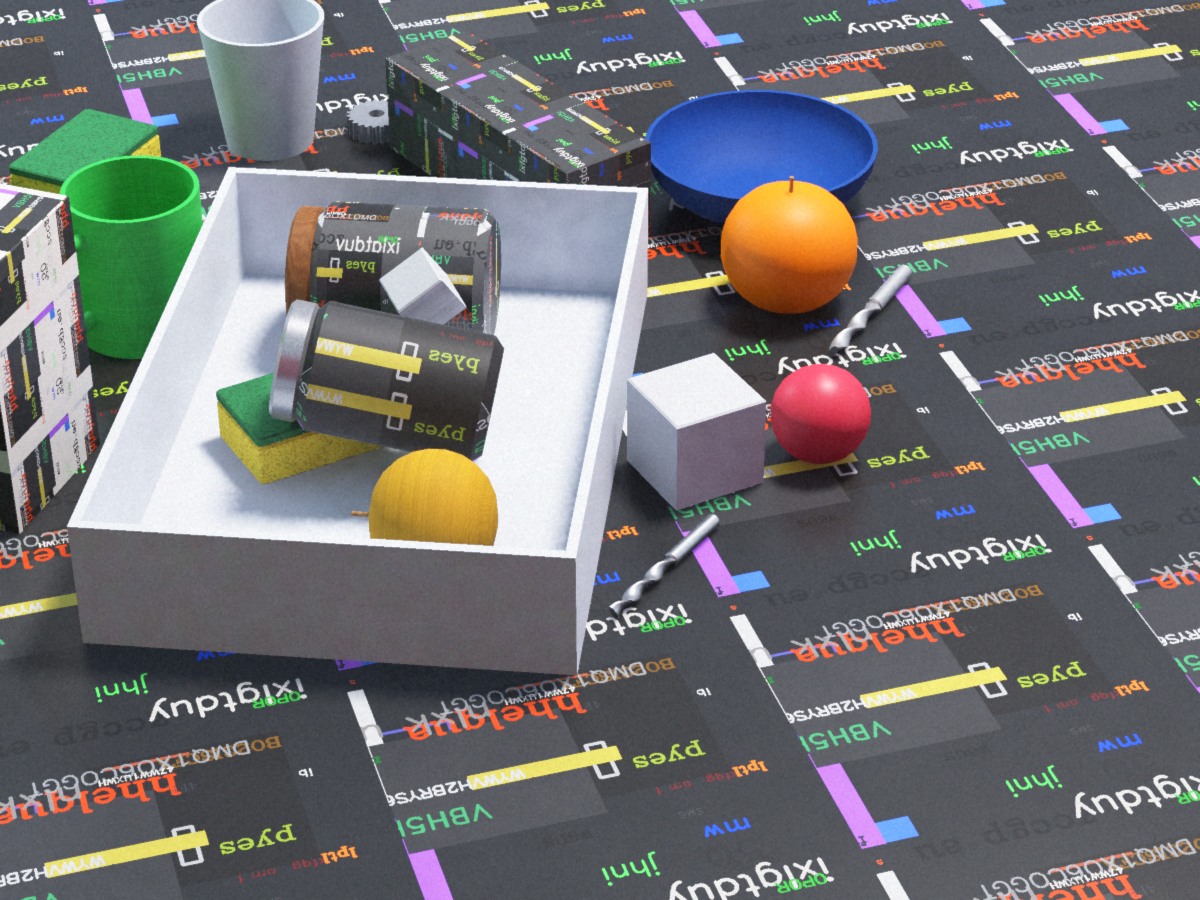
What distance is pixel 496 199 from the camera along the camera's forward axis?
68.49 inches

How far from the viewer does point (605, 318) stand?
1.74 m

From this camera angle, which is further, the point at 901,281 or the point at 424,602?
the point at 901,281

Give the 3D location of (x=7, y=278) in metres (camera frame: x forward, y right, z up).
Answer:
(1.496, -0.312, 0.090)

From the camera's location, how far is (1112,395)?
1675mm

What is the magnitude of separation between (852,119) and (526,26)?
1.043ft

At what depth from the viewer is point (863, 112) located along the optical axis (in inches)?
77.61

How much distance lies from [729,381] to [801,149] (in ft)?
1.18

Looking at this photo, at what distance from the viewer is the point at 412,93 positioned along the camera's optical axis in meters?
1.88

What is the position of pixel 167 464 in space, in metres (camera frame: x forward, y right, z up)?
(1.615, -0.246, -0.008)

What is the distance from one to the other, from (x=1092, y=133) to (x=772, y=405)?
45.8 centimetres

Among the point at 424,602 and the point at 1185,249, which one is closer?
the point at 424,602

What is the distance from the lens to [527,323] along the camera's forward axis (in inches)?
68.44

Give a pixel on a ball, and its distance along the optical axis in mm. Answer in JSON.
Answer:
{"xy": [820, 414], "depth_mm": 1580}

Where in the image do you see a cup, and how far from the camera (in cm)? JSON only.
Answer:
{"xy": [264, 73], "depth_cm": 187.0}

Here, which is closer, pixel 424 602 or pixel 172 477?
pixel 424 602

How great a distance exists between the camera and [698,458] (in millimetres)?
1567

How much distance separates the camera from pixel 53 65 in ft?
6.68

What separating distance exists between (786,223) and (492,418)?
0.710 ft
